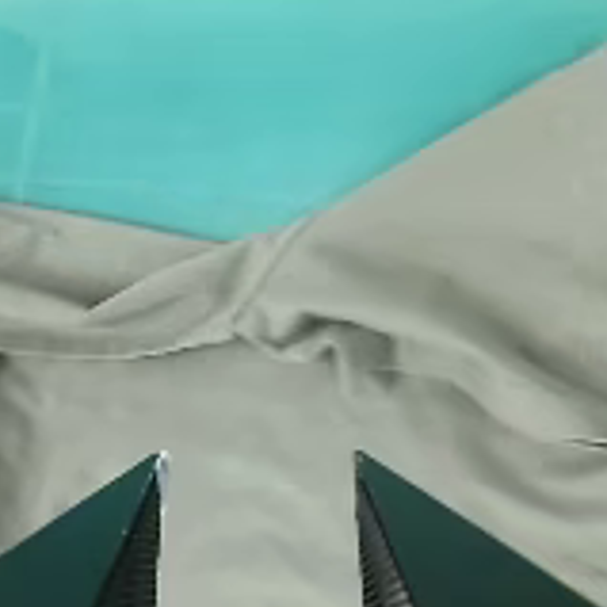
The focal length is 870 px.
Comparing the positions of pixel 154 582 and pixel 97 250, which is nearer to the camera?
pixel 154 582

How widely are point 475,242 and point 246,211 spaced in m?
0.109

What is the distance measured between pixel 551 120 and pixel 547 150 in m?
0.013

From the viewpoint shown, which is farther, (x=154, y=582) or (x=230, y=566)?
(x=230, y=566)

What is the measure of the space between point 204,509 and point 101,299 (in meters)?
0.119

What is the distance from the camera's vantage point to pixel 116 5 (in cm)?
46.3

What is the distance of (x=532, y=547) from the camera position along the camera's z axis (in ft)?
1.190

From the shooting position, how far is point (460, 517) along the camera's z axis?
141 millimetres

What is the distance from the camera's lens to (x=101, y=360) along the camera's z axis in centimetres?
43.8

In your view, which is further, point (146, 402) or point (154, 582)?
point (146, 402)

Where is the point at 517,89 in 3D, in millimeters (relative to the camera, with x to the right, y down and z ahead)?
(91, -92, 394)

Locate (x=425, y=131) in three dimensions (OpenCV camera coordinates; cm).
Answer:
(5.4, -7.7, 40.4)

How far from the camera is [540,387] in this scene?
36.5 cm

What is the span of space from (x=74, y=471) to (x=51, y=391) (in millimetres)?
44

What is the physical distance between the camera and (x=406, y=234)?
0.400 m

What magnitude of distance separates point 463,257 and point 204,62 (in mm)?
165

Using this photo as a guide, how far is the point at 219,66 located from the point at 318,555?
0.241 m

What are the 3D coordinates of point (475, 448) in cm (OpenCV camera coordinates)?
(7.1, 6.1, 37.3)

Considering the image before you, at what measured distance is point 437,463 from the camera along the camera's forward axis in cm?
37.8

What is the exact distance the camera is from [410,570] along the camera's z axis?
0.135 metres

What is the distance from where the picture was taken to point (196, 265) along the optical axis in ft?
1.389
